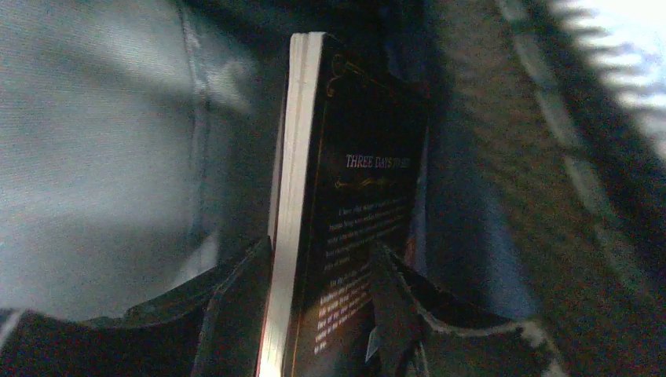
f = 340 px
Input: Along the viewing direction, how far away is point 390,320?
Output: roughly 3.6 inches
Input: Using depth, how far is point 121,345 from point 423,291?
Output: roughly 2.6 inches
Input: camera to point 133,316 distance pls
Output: roughly 2.6 inches
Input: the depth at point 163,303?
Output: roughly 3.1 inches
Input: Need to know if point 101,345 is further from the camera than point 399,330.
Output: no
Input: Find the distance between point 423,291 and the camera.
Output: roughly 3.5 inches
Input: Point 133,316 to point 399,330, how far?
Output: roughly 2.2 inches
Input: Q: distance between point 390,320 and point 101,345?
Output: roughly 2.6 inches
